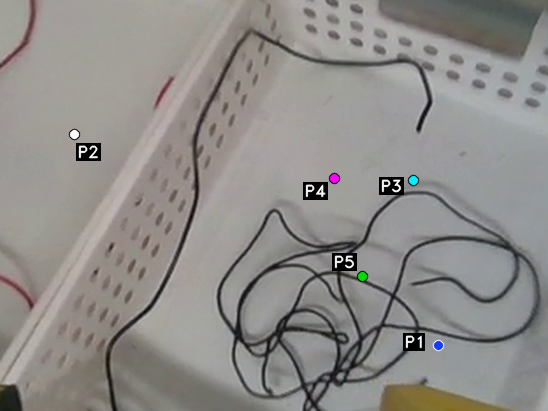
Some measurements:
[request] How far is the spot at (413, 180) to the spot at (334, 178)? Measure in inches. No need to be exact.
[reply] As the crow flies, the spot at (413, 180) to the spot at (334, 178) is 2 inches.
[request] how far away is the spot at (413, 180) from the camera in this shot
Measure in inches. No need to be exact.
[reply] The range from the camera to the spot at (413, 180) is 16 inches.
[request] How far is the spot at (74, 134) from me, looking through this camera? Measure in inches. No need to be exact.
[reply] Relative to the camera, the spot at (74, 134) sits at a depth of 17 inches.
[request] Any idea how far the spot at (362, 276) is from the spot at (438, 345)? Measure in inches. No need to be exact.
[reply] Measured point to point, the spot at (362, 276) and the spot at (438, 345) are 2 inches apart.
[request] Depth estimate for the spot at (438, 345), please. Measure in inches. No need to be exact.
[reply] The z-distance from the camera to the spot at (438, 345) is 15 inches.
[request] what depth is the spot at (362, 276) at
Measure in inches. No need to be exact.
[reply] Measured from the camera, the spot at (362, 276) is 15 inches away.
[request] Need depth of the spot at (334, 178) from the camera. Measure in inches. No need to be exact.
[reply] The range from the camera to the spot at (334, 178) is 16 inches.
